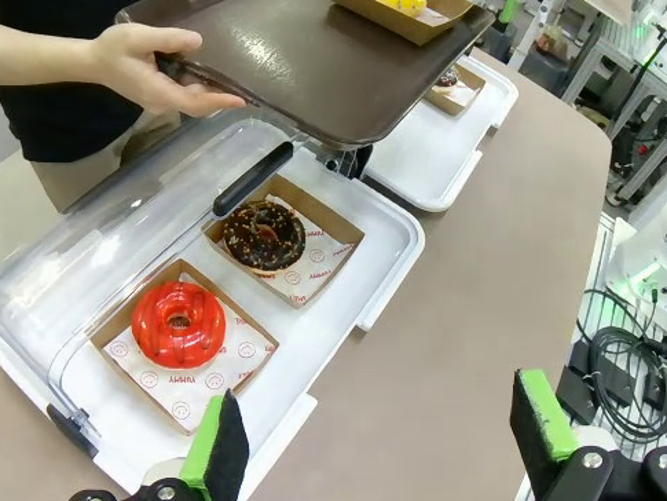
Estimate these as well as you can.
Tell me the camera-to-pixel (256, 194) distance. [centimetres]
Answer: 65.3 centimetres.
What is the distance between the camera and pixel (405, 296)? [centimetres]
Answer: 66.5 centimetres.
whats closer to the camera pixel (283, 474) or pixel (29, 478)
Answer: Pixel (29, 478).
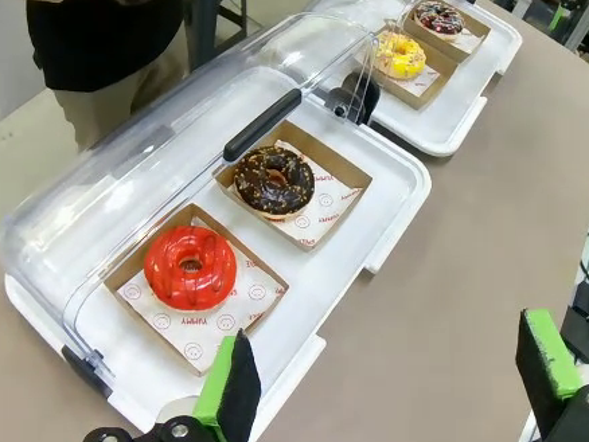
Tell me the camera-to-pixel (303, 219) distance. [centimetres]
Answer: 60.0 centimetres.
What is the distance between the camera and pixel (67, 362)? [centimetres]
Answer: 41.1 centimetres.
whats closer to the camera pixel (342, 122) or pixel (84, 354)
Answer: Pixel (84, 354).
